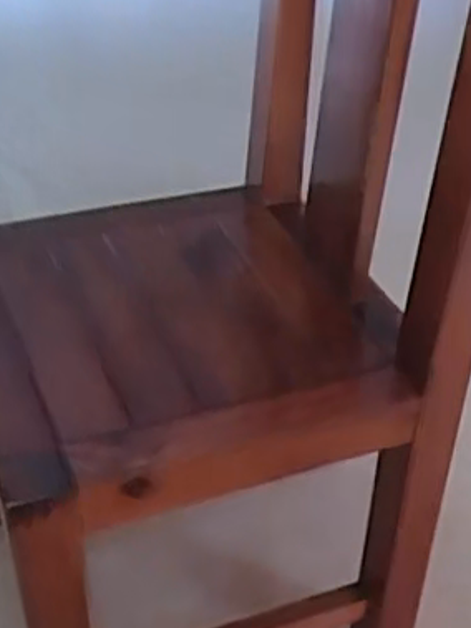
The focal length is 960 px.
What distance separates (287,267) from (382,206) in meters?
0.14

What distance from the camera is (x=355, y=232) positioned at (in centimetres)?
118.0

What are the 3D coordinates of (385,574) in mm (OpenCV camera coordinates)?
(172, 298, 1078)

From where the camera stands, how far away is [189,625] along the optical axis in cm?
125.8

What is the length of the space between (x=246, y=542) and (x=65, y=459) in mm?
487

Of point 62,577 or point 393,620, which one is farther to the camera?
point 393,620

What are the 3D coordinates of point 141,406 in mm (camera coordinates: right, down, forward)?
(-84, 84, 868)

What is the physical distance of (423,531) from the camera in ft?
3.49

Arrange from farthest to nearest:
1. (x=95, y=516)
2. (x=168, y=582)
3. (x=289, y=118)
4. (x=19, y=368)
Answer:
(x=168, y=582) → (x=289, y=118) → (x=19, y=368) → (x=95, y=516)

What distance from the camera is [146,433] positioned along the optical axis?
81.4cm

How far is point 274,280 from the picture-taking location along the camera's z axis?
1085 mm

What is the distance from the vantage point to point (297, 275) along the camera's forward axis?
109.4cm

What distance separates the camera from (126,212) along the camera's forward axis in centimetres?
107.2

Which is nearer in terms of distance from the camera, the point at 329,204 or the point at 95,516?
the point at 95,516

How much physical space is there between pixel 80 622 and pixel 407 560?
385 mm

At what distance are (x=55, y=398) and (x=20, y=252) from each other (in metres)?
0.19

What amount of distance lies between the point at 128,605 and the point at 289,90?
2.240 ft

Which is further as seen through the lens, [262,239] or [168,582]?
[168,582]

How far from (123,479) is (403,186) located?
50.4cm

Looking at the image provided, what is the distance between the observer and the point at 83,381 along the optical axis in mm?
891

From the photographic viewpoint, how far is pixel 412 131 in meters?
1.01

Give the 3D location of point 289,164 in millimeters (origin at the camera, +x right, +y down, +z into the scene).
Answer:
(63, -172, 1135)

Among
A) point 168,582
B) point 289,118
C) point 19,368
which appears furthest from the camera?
point 168,582
